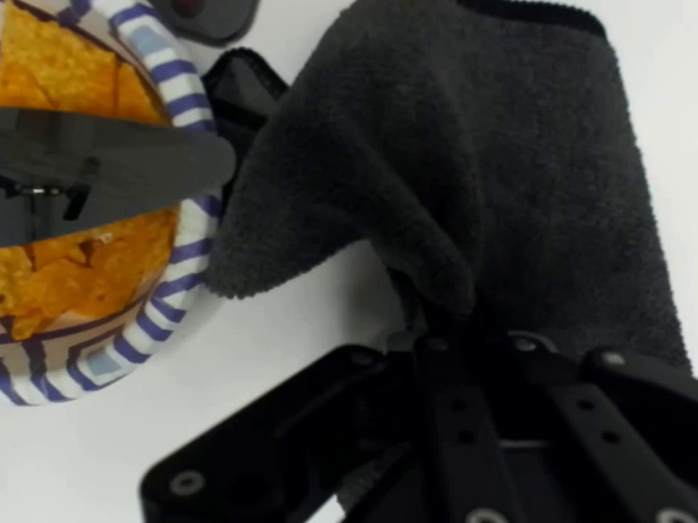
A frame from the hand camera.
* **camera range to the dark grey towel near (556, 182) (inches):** 6.0
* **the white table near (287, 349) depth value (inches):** 7.9
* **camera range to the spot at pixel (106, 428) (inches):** 8.4
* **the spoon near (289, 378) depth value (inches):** can't see any spoon
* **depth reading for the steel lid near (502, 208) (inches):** no steel lid visible
